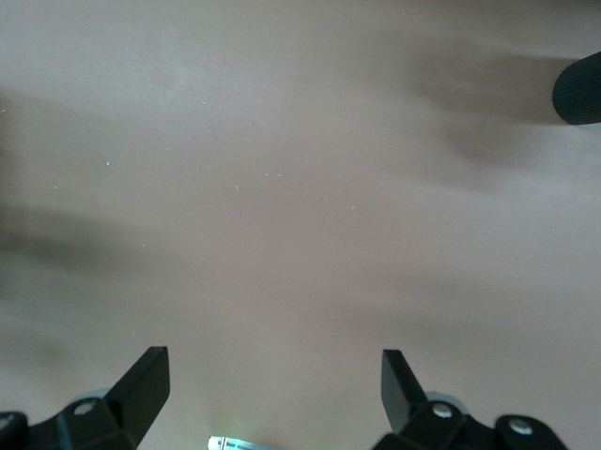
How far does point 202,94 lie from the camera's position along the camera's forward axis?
1.894ft

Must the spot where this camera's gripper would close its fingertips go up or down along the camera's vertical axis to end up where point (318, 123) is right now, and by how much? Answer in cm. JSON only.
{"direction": "up", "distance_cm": 22.4}

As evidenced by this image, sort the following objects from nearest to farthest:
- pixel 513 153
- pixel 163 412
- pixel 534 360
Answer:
pixel 513 153 < pixel 534 360 < pixel 163 412

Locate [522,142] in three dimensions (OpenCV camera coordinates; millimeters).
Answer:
(344, -133, 564)

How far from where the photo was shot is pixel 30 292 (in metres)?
0.655

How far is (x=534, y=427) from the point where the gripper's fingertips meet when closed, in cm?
10.0

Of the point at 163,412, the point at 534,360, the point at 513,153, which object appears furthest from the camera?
the point at 163,412

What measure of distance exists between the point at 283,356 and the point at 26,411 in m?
0.519

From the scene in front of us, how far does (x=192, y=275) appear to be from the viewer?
63.3 cm

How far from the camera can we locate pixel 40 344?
0.674 metres

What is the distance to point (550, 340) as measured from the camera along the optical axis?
0.620 metres

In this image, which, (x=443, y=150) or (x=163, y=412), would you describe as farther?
(x=163, y=412)

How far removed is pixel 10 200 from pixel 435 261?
736 millimetres

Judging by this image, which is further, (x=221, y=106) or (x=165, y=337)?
(x=165, y=337)

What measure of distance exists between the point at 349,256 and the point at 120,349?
0.455 m

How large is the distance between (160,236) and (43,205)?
0.211 metres

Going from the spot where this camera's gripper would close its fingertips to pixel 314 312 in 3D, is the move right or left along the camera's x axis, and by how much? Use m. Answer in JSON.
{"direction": "right", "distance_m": 0.030}

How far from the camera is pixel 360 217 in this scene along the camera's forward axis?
23.61 inches

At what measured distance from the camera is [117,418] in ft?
0.374

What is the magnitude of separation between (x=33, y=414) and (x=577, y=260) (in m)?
1.034

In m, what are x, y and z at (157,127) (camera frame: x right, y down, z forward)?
(-0.238, -0.163, 0.590)

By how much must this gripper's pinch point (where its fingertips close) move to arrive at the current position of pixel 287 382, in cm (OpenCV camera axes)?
(-1.7, 22.5, 49.8)

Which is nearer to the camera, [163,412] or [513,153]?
[513,153]

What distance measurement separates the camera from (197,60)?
22.36 inches

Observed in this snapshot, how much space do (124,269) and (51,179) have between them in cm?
19.6

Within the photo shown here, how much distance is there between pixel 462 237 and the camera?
0.597 meters

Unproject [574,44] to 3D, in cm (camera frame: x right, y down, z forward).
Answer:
(40.3, -27.1, 53.6)
